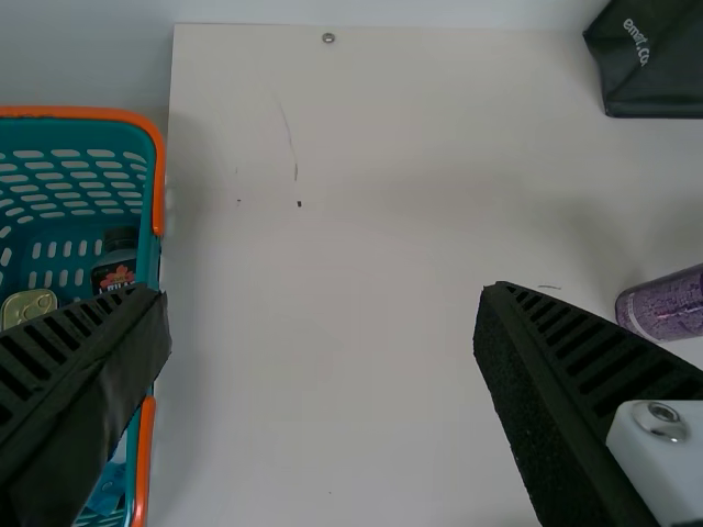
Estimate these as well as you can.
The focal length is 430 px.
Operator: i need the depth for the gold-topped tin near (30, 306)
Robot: 17.6 in
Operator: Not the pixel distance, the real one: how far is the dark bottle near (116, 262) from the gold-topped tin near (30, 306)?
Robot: 3.9 in
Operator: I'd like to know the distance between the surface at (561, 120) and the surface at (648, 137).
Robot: 4.1 in
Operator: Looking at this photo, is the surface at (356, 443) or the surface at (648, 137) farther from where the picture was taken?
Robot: The surface at (648, 137)
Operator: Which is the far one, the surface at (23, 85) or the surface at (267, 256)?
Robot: The surface at (23, 85)
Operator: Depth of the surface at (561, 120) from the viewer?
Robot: 19.0 in
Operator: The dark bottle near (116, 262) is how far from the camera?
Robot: 17.9 in
